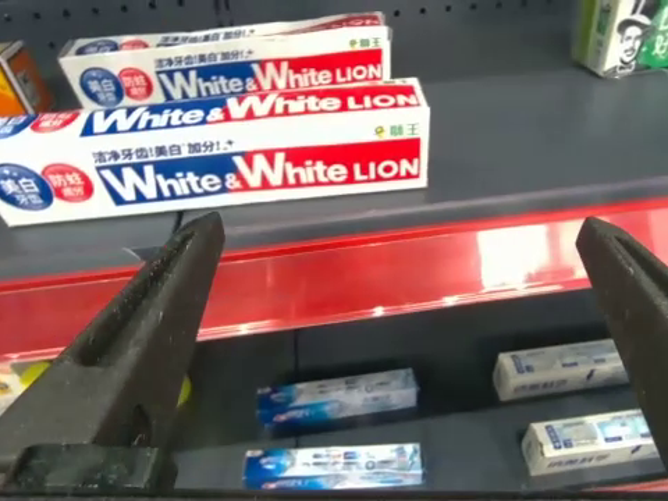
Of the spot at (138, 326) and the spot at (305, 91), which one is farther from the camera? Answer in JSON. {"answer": "spot at (305, 91)"}
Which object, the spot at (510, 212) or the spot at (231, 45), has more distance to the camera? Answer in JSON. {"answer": "spot at (231, 45)"}
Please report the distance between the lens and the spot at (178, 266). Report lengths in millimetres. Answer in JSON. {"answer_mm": 105}
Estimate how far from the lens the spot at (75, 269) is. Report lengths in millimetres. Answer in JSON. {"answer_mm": 206}
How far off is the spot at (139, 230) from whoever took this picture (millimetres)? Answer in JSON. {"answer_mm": 214}
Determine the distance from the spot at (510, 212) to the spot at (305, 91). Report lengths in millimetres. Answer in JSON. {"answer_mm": 108}
